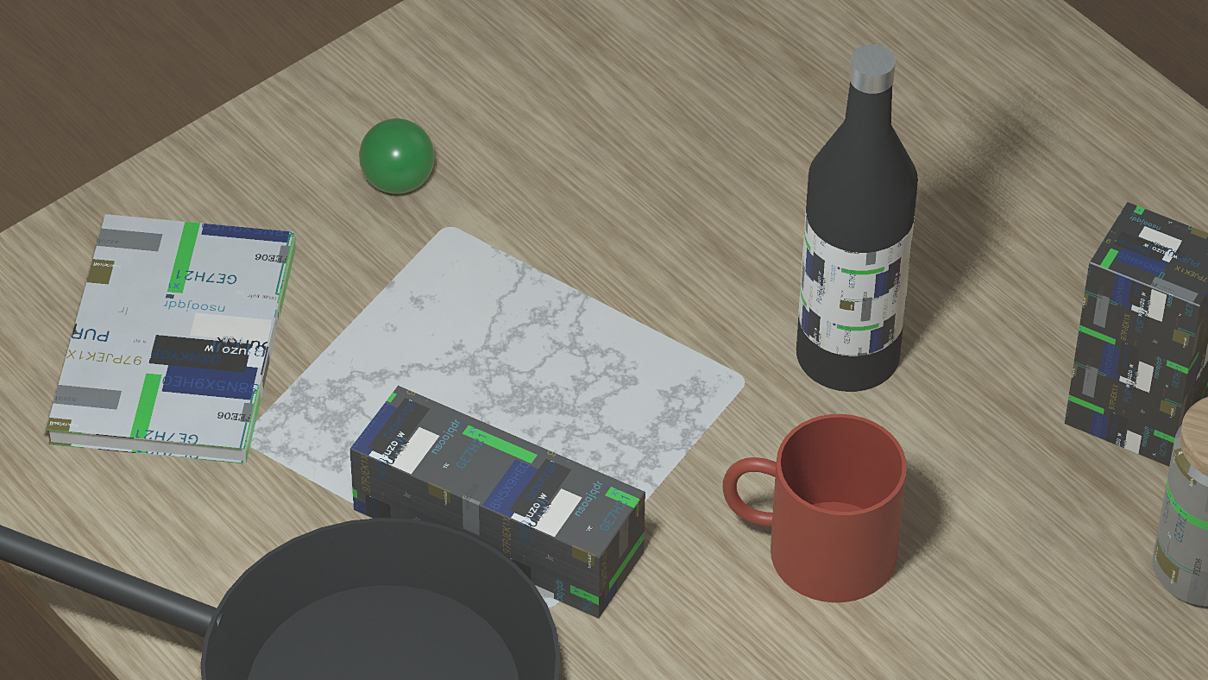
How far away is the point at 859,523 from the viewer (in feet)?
8.594

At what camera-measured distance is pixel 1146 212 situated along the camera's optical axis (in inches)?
105.85

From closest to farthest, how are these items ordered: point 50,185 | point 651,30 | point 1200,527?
point 1200,527, point 651,30, point 50,185

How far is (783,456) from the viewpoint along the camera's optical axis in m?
2.659

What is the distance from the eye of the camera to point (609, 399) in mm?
2802

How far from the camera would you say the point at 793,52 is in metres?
3.034

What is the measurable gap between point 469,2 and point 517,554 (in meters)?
0.577

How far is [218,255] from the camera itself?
2.866m

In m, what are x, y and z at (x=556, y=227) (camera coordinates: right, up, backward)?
(-0.035, 0.084, -2.911)

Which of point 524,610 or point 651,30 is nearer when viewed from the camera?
point 524,610

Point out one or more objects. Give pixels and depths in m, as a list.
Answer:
- ball (396, 155): 2.890 m
- box (501, 497): 2.653 m

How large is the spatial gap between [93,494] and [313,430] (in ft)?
0.537

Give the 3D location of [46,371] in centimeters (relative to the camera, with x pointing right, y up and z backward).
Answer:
(-40.4, -2.3, -281.5)

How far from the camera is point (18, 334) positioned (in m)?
2.838

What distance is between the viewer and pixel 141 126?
3.945 metres

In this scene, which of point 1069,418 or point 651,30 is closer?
point 1069,418

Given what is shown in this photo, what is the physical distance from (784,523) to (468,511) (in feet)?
0.711

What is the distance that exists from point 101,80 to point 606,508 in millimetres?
1485
